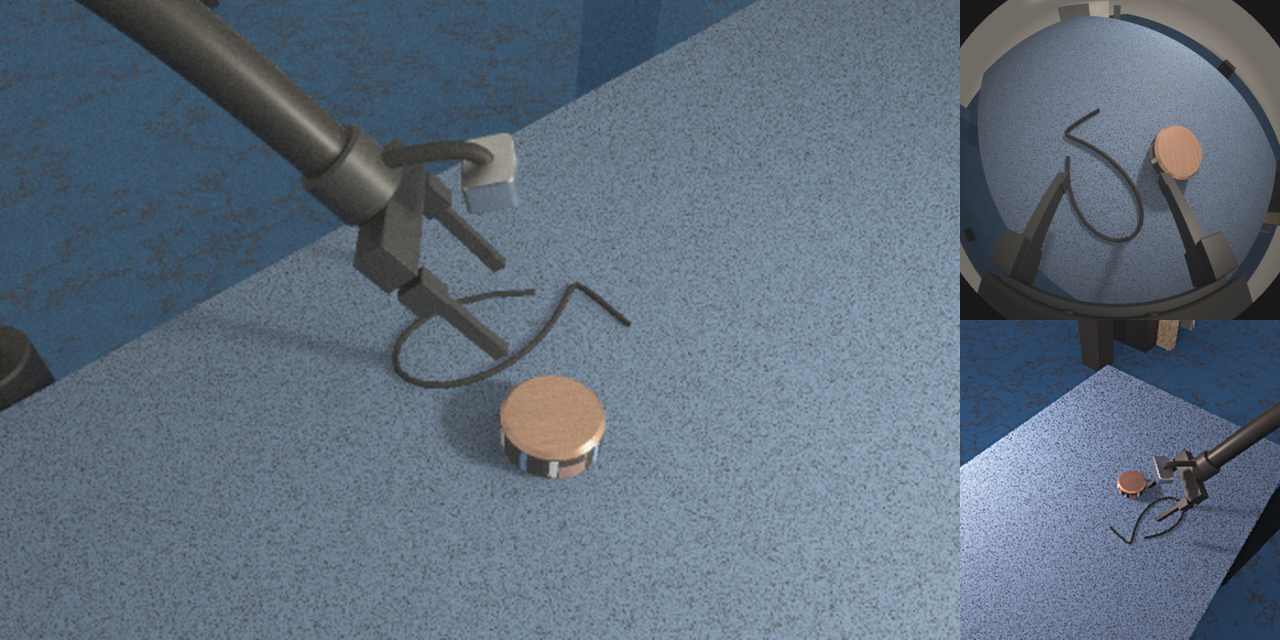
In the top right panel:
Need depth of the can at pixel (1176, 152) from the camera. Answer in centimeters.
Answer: 15.8
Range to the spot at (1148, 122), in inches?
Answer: 8.0
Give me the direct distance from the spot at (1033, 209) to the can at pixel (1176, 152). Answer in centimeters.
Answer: 25.2
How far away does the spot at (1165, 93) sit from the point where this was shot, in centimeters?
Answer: 22.2
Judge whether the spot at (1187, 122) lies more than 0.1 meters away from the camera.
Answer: Yes.
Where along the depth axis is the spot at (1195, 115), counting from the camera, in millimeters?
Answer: 215
